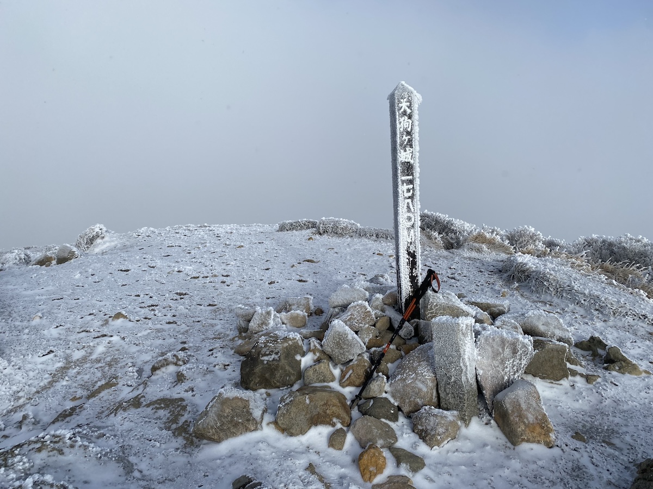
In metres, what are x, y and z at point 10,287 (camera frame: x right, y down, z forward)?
(-6.32, 0.87, 7.73)

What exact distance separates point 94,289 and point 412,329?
244 inches

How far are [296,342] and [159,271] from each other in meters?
5.24

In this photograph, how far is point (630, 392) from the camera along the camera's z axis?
4.18 m

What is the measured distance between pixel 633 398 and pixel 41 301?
8825 mm

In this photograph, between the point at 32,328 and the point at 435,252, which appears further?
the point at 435,252

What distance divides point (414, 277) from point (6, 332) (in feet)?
19.7

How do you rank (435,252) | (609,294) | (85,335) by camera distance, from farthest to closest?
(435,252) > (609,294) > (85,335)

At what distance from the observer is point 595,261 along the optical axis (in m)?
10.4

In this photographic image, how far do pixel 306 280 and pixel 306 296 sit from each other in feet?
5.59

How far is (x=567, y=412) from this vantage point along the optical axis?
386cm

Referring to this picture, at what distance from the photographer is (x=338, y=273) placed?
26.5ft

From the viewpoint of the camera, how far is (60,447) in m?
3.20

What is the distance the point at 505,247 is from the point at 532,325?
6.46m

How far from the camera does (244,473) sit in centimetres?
307

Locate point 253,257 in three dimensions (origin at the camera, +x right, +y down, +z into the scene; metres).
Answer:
(-1.75, 0.31, 9.23)

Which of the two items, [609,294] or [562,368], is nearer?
[562,368]

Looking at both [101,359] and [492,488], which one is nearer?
[492,488]

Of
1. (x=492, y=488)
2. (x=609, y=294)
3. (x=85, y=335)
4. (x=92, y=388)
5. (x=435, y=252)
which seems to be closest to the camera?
(x=492, y=488)

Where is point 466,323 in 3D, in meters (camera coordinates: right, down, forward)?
(1.35, 0.77, 3.75)

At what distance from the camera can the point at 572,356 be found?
4629 millimetres

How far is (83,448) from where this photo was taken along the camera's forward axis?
10.7 ft

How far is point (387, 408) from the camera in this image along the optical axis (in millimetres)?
3684
